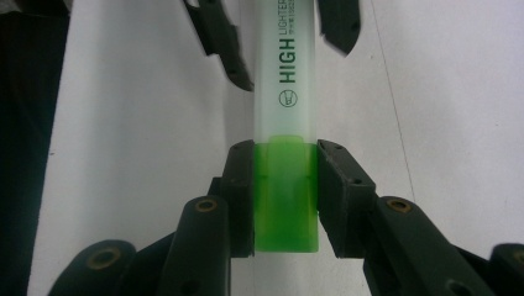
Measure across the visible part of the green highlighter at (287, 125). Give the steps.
Physical span ~ 1.9 cm
Opposite edges: (255, 126), (314, 125)
Apparent span = sqrt((314 - 255)**2 + (126 - 125)**2) = 59 px
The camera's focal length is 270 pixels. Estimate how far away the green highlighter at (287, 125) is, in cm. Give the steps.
Distance = focal length * physical span / apparent span = 270 * 1.9 / 59 = 8.7 cm
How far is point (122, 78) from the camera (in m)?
0.159
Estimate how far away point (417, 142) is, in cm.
15.9
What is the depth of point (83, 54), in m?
0.162
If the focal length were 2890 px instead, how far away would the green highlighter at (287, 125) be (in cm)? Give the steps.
Distance = focal length * physical span / apparent span = 2890 * 1.9 / 59 = 93.1 cm
